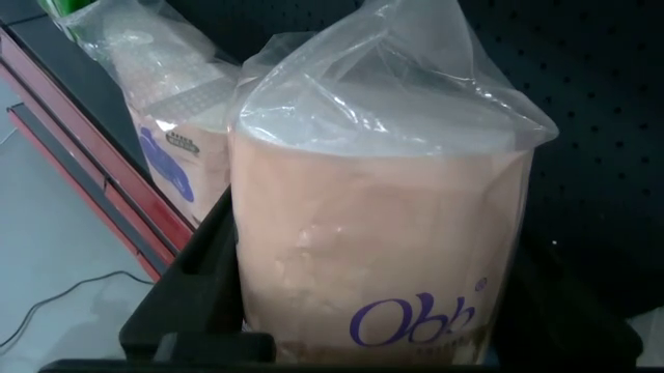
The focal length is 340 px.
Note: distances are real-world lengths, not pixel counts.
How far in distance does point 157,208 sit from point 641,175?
1.679 feet

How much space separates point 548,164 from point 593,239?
0.328ft

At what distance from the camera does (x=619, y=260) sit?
36.5cm

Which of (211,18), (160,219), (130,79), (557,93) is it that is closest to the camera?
(130,79)

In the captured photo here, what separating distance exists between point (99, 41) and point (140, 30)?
3.5 cm

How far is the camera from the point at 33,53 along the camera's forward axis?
524mm

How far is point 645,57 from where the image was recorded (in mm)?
274

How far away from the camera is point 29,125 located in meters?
1.30

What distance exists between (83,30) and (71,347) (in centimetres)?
117.5

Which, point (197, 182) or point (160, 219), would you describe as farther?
point (160, 219)

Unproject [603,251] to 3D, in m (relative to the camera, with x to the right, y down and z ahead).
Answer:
(0.306, 0.070, 0.373)

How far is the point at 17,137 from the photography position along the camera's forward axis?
141.5cm

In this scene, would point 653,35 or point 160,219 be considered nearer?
point 653,35

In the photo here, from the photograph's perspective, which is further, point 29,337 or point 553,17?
point 29,337

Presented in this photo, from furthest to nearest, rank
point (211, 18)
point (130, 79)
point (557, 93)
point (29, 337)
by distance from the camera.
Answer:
point (29, 337) → point (211, 18) → point (557, 93) → point (130, 79)

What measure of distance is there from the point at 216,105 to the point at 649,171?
380 millimetres

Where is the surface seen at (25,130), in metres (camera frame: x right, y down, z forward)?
(-1.223, -0.238, 1.396)

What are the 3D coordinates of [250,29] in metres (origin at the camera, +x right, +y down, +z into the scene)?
(-0.134, -0.280, 0.601)

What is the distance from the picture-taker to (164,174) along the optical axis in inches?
13.45

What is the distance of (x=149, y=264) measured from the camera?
3.621 ft

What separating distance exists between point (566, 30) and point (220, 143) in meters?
0.32

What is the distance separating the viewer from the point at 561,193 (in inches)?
14.70

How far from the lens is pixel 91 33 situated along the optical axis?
26.0 centimetres
